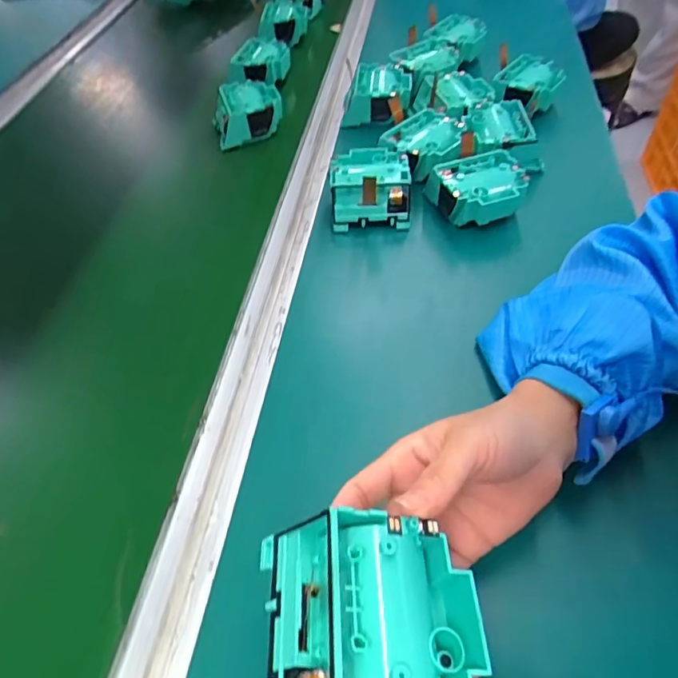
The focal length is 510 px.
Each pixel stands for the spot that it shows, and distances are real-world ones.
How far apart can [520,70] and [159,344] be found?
0.950 m

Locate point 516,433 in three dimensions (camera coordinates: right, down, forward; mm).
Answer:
(87, 46, 252)

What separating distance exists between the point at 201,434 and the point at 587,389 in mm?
250

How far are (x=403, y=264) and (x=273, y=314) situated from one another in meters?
0.133

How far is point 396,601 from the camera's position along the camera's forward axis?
0.191 metres

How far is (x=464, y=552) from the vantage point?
0.855 feet

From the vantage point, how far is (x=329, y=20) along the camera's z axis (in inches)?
33.89

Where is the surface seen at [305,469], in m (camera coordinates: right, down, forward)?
(-0.031, 0.121, 0.476)

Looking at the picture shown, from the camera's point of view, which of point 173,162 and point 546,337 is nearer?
point 546,337

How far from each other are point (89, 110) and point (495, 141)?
0.811m

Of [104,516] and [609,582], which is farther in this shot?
[104,516]

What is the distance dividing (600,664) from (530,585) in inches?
2.09

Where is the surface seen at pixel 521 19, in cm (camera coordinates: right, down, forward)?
(36.2, -63.3, 101.8)

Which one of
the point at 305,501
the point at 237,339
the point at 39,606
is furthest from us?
the point at 39,606

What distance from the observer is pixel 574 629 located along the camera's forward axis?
308mm

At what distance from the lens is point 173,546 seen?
1.029 ft

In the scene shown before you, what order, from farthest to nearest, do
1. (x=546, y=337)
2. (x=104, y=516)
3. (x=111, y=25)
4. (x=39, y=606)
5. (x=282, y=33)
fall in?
(x=104, y=516), (x=39, y=606), (x=111, y=25), (x=282, y=33), (x=546, y=337)

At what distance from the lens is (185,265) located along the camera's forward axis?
1190 mm

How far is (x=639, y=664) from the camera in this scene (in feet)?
0.942

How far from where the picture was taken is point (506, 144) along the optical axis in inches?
19.50

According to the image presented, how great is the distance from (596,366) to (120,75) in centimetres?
97.3

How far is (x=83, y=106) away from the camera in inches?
37.65
